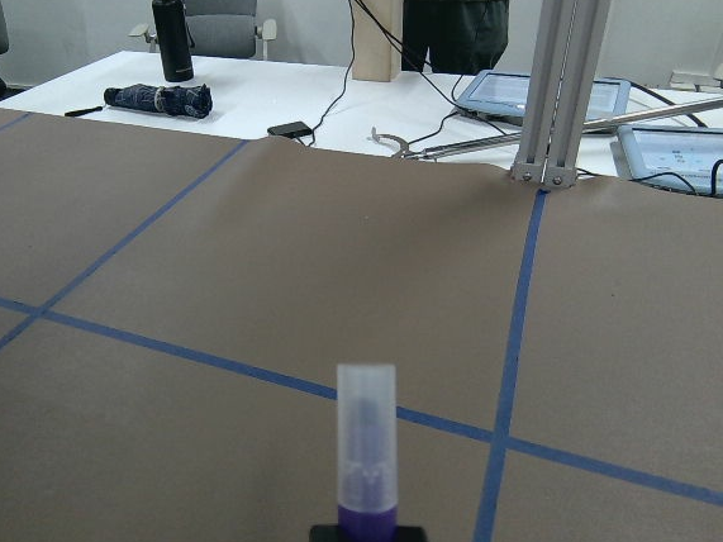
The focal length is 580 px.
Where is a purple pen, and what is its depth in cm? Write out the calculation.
Pixel: (366, 518)
Opposite edges: (338, 457), (395, 457)
Size in pixels = 395 - 338 = 57 px
Real size ~ 1.6 cm
Depth = focal length * real size / size in pixels = 580 * 1.6 / 57 = 16.3 cm
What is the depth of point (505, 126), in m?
1.09
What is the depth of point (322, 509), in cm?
35.4
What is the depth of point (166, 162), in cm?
77.8
